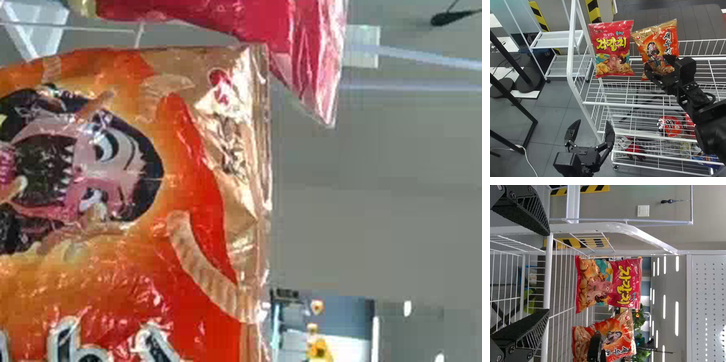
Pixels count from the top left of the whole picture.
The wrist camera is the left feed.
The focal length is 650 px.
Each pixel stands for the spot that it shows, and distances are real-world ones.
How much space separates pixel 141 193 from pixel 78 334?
48 mm

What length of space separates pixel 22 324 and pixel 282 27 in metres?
0.16

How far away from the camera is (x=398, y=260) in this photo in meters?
1.75

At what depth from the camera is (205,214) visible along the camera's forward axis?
8.55 inches

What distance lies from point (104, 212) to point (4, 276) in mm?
36

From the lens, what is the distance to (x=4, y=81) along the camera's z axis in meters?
0.20

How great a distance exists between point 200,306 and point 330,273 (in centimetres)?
172.7

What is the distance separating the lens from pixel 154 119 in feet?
0.69

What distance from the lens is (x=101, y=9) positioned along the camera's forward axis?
27.1 centimetres

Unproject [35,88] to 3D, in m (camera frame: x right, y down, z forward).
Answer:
(-0.065, -0.029, 0.201)

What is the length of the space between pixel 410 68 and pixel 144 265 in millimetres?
1403

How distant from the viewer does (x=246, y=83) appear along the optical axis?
236 mm

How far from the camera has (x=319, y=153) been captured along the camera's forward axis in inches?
56.55

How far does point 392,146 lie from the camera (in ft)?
4.69

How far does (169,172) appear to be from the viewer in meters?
0.21

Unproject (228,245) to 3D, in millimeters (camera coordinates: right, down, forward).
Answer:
(-5, 22, 220)

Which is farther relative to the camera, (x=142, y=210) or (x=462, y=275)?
(x=462, y=275)

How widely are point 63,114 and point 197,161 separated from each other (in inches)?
1.82

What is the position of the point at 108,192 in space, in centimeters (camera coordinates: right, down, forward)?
(-4.2, 0.4, 20.4)
